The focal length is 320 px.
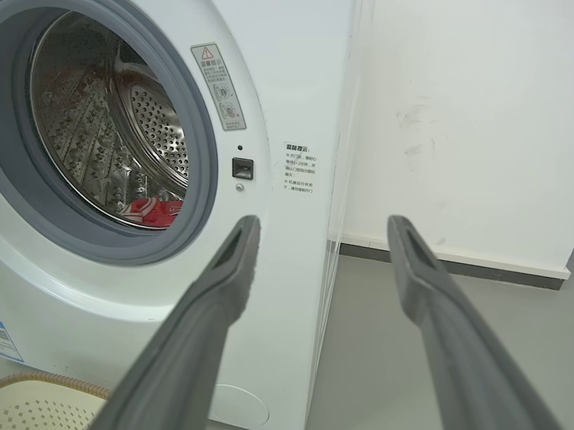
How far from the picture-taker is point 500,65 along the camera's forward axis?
0.712m

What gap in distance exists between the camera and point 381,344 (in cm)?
74.4

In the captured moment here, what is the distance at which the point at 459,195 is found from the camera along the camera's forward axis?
87.4 centimetres

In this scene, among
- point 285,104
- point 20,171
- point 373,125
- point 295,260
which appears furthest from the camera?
point 373,125

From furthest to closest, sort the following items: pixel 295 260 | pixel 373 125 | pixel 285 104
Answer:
1. pixel 373 125
2. pixel 295 260
3. pixel 285 104

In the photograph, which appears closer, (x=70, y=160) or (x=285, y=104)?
(x=285, y=104)

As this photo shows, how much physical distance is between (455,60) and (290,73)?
66.6cm

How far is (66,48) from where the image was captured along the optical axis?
528mm

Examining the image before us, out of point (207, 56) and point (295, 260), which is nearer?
point (207, 56)

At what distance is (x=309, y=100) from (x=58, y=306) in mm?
497

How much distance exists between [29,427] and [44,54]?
0.564 meters

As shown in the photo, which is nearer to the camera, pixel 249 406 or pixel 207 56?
pixel 207 56

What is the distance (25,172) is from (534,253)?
1.175 meters

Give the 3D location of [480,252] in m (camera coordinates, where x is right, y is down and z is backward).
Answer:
(0.584, 0.114, -0.921)

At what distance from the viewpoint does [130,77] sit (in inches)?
28.44

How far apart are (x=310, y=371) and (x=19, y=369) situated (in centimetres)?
60.2

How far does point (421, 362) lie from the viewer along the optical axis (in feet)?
2.294

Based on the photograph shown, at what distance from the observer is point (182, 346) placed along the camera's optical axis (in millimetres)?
69

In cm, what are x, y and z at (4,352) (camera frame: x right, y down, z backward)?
(-53.7, 26.2, -64.6)

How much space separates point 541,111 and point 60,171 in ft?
3.356

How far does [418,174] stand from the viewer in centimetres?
88.5

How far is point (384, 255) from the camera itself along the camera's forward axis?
102.2 centimetres

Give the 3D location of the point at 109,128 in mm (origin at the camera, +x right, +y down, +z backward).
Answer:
(-354, -174, -672)
